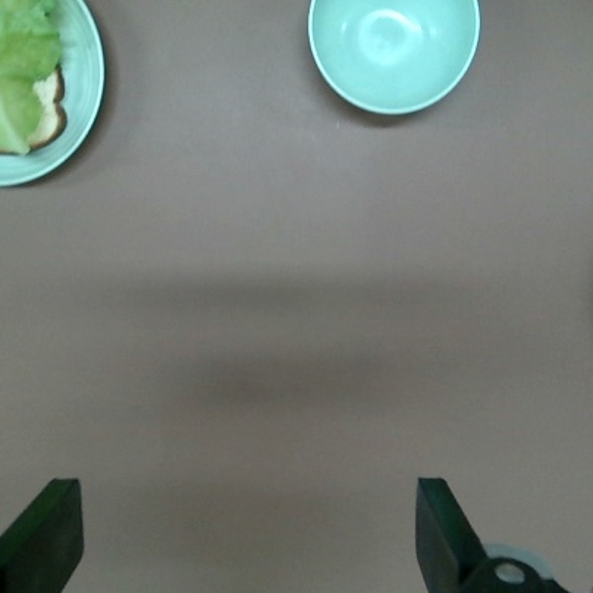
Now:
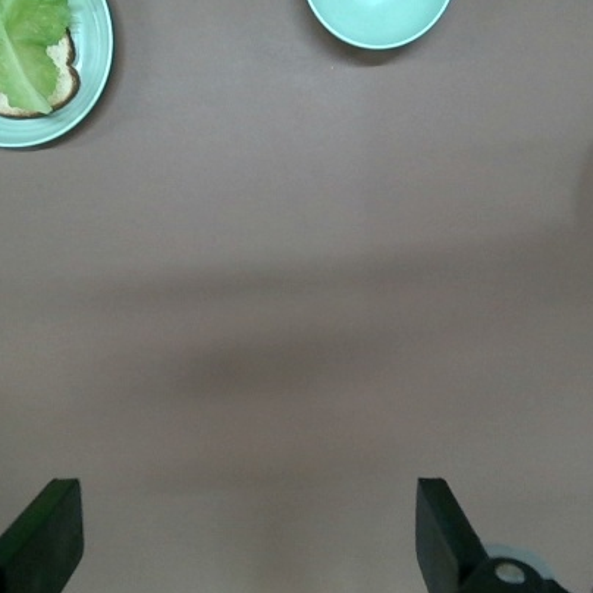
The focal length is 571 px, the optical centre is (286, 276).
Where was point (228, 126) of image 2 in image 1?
[220, 180]
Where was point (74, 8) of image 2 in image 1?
[67, 43]
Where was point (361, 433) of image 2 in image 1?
[340, 520]
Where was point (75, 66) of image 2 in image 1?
[63, 104]
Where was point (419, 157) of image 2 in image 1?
[424, 229]
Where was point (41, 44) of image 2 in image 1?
[28, 80]
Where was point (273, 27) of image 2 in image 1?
[277, 78]
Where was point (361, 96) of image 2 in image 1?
[367, 158]
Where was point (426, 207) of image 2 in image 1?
[428, 283]
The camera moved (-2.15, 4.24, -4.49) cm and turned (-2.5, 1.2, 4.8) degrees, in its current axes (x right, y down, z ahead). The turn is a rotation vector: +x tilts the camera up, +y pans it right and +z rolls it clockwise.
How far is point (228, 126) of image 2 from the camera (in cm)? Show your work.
Match in image 1: (220, 180)
Lens distortion: small
Without the rotation = (220, 180) rotated by (2.5, -1.2, -4.8) degrees = (198, 160)
Disparity in y = 160 - 126 = 34 px
Pixels from centre = 160 - 276 = -116 px
Depth = (focal length × move down - pixels from centre × move ahead) / disparity = (571 × 4.24 - (-116) × (-4.49)) / 34 = (2421.04 - 520.84) / 34 = 1900.2 / 34 = 55.9 cm
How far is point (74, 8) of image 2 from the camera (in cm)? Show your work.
Match in image 1: (67, 43)
Lens distortion: small
Without the rotation = (67, 43) rotated by (2.5, -1.2, -4.8) degrees = (29, 32)
Disparity in x = 29 - 74 = -45 px
Pixels from centre = 29 - 286 = -257 px
Depth = (focal length × move right - pixels from centre × move ahead) / disparity = (571 × (-2.15) - (-257) × (-4.49)) / (-45) = (-1227.65 - 1153.93) / (-45) = -2381.58 / (-45) = 52.9 cm
